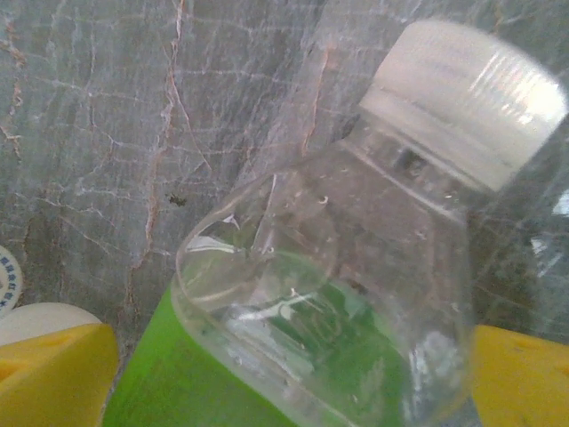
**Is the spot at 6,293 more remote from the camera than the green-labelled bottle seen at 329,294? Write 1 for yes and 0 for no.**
1

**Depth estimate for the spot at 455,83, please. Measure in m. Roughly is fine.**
Somewhere near 0.09 m.

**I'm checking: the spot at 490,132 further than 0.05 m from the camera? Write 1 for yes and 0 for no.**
1

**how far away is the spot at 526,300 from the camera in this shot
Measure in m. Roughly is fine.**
I'd say 0.10 m.

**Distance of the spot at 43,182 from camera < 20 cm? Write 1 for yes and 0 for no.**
1

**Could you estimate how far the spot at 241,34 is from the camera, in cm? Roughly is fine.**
The camera is 10 cm from the spot at 241,34.

